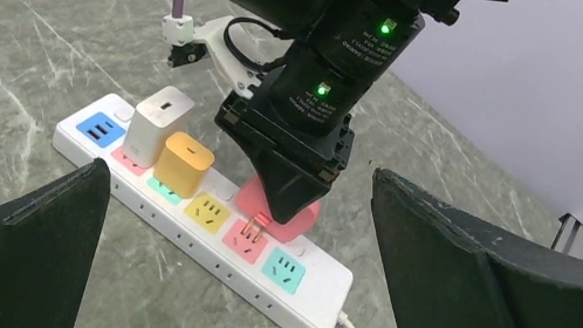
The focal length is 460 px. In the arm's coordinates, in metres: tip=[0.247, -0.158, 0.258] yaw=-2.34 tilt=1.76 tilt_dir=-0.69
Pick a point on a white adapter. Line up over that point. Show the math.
White adapter: at (160, 115)
Going straight down, the gripper lands: below the image
Error right in the image ≈ -0.020 m
Error up in the image ≈ 0.202 m
Image right, in the arm's axes = (cos(yaw), sin(yaw)) = (cos(-2.34), sin(-2.34)) = (-0.696, -0.718)
Image up, in the arm's axes = (-sin(yaw), cos(yaw)) = (0.718, -0.696)
Move = error right · image right + error up · image up = -0.020 · (-0.696, -0.718) + 0.202 · (0.718, -0.696) = (0.159, -0.126) m
Goal = tip + move = (0.247, -0.158) + (0.159, -0.126) = (0.406, -0.284) m
Length of the move = √(0.159² + (-0.126)²) = 0.203 m
Lined up before moving (within 0.02 m)? 0.203 ≥ 0.02, so no
